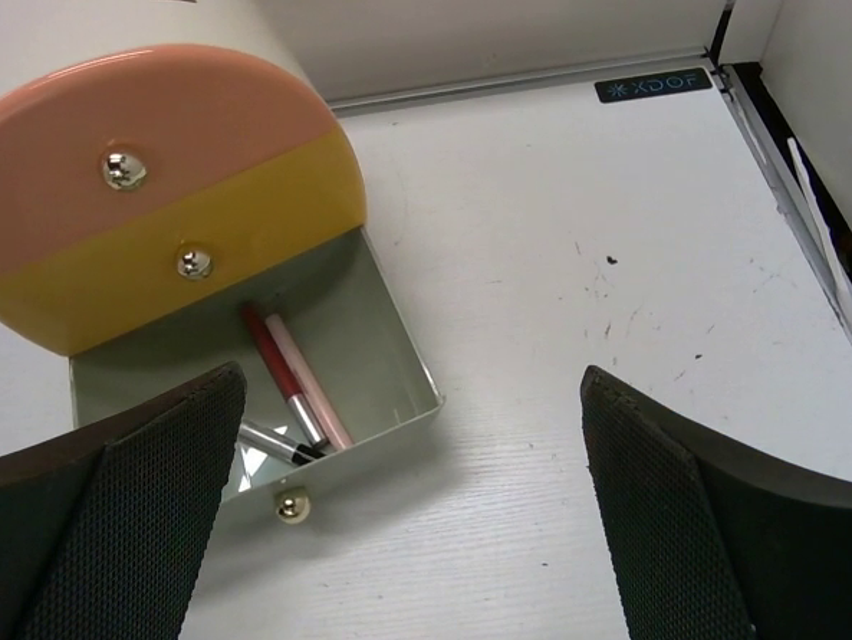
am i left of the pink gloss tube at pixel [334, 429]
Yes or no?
no
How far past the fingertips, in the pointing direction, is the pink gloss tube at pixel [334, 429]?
10 cm
